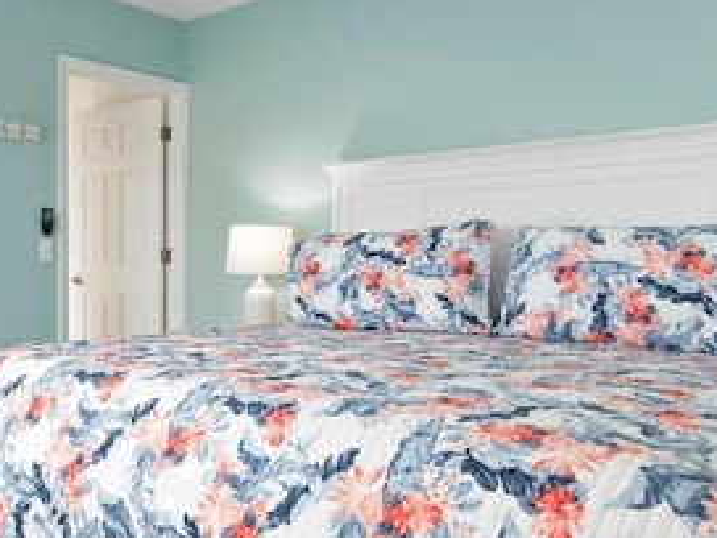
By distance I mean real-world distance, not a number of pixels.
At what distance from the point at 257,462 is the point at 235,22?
341 centimetres

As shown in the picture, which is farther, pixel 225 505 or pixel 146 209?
pixel 146 209

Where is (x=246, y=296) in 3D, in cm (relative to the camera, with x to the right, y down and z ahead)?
(-58, 14, 382)

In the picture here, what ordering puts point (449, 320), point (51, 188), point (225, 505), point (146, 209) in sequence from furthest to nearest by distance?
point (146, 209), point (51, 188), point (449, 320), point (225, 505)

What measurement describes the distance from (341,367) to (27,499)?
762 millimetres

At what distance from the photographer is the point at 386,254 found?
304cm

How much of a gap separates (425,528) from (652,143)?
91.0 inches

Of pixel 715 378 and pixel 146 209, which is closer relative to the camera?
pixel 715 378

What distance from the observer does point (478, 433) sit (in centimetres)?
124

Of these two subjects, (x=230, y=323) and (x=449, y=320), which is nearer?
(x=449, y=320)

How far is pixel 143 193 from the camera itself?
4435 mm

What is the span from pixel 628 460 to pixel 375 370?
713 millimetres

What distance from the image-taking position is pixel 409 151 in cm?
369

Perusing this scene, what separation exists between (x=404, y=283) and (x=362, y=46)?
1444 mm

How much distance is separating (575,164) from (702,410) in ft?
6.14

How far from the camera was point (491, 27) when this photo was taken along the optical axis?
347 cm

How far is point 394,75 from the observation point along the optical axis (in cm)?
373

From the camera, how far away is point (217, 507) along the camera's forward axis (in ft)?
4.33

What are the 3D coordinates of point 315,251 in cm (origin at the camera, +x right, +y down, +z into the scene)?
(-20, -7, 322)

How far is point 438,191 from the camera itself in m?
3.52

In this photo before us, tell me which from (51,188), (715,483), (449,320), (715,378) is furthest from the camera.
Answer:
(51,188)

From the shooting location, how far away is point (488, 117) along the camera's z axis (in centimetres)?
349

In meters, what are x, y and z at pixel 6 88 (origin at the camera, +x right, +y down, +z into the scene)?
(-1.68, -0.87, 3.40)
